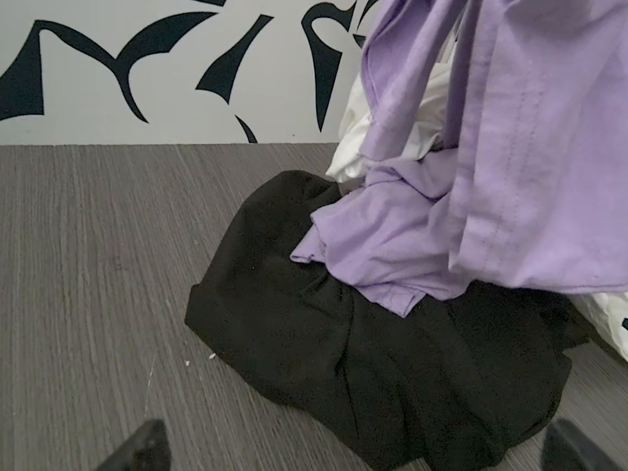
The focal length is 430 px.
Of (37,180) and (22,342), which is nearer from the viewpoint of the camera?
(22,342)

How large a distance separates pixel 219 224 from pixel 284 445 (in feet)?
0.619

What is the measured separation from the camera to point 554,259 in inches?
8.70

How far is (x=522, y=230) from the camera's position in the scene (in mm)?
211

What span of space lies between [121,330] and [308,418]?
130mm

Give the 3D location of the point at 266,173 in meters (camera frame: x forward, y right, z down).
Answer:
(0.466, -0.049, -0.064)

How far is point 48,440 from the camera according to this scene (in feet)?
0.796

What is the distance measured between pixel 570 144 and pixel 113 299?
296 mm

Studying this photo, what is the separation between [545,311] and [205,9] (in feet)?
1.428

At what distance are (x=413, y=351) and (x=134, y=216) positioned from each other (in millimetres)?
245

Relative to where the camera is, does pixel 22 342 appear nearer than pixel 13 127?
Yes

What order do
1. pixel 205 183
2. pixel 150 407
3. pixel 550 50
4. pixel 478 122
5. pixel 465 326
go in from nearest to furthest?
pixel 550 50, pixel 478 122, pixel 150 407, pixel 465 326, pixel 205 183

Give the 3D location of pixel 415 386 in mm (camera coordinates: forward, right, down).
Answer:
(282, 67, 91)

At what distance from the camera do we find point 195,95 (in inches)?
20.05

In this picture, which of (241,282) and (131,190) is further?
(131,190)

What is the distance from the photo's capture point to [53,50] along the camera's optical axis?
1.415 ft

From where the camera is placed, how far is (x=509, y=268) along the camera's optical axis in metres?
0.220

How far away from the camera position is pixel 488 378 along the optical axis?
0.292 metres

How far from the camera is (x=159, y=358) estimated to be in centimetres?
28.9

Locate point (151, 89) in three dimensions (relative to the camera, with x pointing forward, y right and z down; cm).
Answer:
(48.6, -17.7, -15.3)

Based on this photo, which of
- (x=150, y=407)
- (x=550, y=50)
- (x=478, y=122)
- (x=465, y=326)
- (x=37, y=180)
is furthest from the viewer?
(x=37, y=180)

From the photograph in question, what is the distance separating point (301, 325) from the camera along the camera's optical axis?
0.300 meters

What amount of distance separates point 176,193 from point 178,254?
75mm
